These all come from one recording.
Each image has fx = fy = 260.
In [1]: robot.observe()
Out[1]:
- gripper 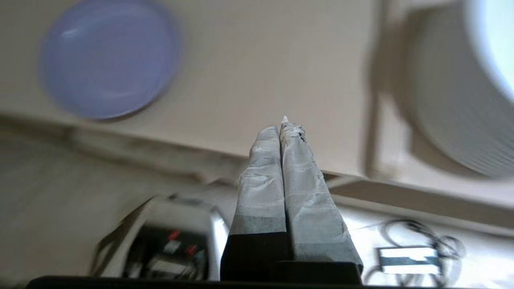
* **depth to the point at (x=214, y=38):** 34.8 cm
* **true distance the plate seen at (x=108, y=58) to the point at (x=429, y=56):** 38.9 cm
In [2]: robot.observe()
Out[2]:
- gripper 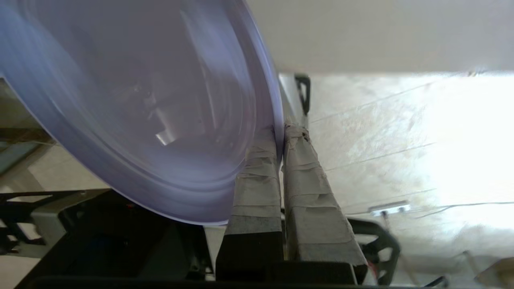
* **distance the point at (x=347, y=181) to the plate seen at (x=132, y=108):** 138.2 cm
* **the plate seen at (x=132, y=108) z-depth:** 20.7 cm
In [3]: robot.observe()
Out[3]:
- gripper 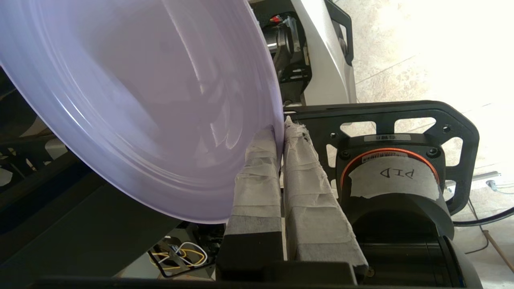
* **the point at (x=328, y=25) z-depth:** 75.3 cm
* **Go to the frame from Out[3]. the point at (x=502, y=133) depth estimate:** 101.1 cm
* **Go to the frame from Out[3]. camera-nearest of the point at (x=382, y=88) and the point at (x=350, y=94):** The point at (x=350, y=94)
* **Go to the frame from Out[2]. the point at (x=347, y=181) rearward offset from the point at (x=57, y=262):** 108.9 cm
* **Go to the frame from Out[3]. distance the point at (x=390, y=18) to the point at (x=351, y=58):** 22.4 cm
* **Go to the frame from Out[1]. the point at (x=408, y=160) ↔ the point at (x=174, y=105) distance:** 30.3 cm
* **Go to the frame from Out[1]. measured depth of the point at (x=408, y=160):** 31.7 cm
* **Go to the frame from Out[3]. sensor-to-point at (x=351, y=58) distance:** 82.7 cm
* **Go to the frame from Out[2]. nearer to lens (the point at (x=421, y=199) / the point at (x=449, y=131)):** The point at (x=449, y=131)
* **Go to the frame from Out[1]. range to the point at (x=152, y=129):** 32.7 cm
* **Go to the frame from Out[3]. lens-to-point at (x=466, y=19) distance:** 81.6 cm
